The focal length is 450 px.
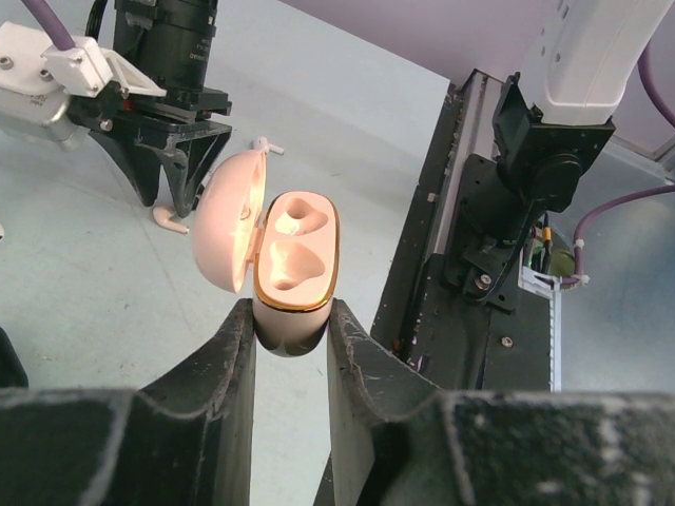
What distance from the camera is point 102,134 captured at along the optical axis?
0.867 ft

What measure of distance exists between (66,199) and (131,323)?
120 mm

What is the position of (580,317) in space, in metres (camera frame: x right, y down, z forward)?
(0.225, 0.060, 0.438)

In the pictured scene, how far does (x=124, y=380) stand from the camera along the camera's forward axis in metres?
0.275

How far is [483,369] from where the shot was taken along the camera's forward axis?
0.364 meters

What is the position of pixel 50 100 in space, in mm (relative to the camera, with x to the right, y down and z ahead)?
(-121, -64, 182)

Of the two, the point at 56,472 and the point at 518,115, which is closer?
the point at 56,472

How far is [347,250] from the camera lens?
39.8 cm

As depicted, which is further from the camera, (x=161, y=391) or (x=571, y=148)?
(x=571, y=148)

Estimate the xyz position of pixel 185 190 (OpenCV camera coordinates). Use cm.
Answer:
(-11.0, -4.5, 31.8)

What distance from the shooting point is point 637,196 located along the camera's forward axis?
56.2cm

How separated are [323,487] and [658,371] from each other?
1.098ft

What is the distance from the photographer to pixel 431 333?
371mm

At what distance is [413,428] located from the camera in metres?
0.045

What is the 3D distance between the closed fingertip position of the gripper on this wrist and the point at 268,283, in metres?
0.033

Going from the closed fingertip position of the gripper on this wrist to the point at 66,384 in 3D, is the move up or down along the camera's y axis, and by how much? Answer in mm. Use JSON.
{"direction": "down", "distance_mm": 62}

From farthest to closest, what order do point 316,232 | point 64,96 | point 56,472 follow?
point 64,96, point 316,232, point 56,472

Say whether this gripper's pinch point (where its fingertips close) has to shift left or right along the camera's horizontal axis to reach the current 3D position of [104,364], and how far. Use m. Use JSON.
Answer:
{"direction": "left", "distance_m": 0.134}

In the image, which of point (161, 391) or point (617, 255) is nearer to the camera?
point (161, 391)

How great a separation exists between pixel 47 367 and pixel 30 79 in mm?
172

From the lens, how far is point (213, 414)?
6.5 cm

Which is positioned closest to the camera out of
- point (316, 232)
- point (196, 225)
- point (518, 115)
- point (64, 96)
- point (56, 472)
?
point (56, 472)

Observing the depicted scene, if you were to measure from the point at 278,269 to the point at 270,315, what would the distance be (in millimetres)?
14

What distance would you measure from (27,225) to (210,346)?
0.962 feet

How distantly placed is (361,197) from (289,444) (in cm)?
24.1

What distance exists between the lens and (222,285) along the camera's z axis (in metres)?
0.113

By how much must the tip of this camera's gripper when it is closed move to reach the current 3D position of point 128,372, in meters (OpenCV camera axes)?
(-0.120, 0.058, 0.130)
